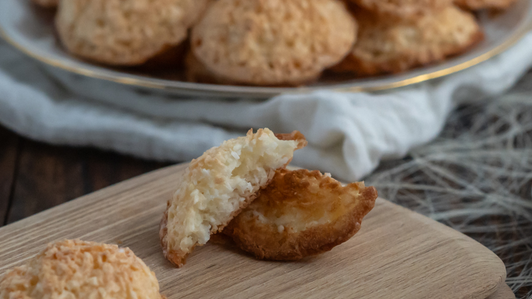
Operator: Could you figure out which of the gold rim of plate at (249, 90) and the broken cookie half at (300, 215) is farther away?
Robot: the gold rim of plate
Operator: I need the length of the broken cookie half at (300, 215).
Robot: 4.9 centimeters
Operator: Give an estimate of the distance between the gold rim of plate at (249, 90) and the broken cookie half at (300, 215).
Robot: 10.7 centimeters
